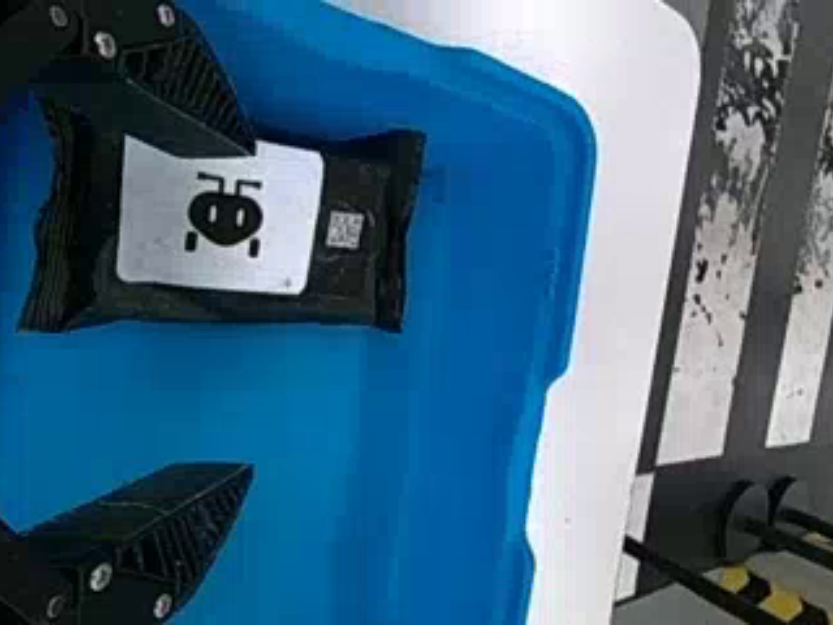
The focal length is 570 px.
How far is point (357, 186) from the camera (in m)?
0.225
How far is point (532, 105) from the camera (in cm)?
22.6
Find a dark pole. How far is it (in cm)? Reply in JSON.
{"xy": [724, 600], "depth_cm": 139.8}
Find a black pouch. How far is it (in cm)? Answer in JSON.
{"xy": [193, 253], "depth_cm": 18.9}
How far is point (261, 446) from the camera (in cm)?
25.2
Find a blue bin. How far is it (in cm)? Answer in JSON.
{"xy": [381, 423], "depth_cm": 28.7}
